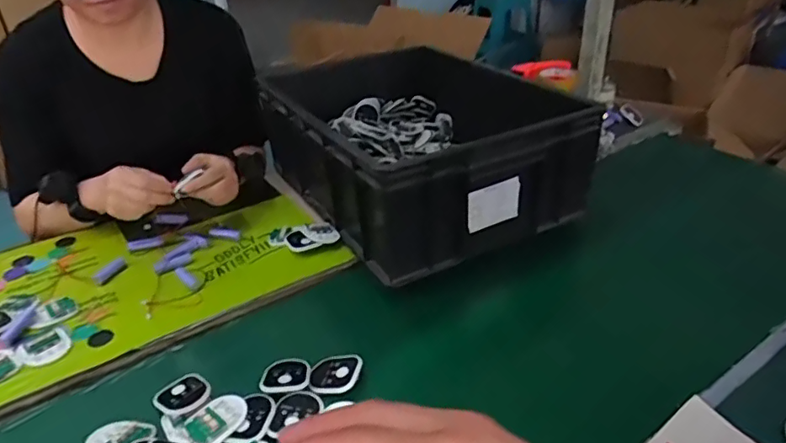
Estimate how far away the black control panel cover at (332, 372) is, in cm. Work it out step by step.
Edges: (310, 374), (360, 374)
Real size ≈ 5.2 cm
Apparent size = 360 - 310 = 50 px
Focal length ≈ 570 px
Distance = focal length · real size / apparent size = 570 · 5.2 / 50 = 59.3 cm
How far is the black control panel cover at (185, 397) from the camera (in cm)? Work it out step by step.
Edges: (157, 410), (205, 379)
Real size ≈ 5.8 cm
Apparent size = √((205 - 157)² + (410 - 379)²) = 57 px
Distance = focal length · real size / apparent size = 570 · 5.8 / 57 = 58.0 cm
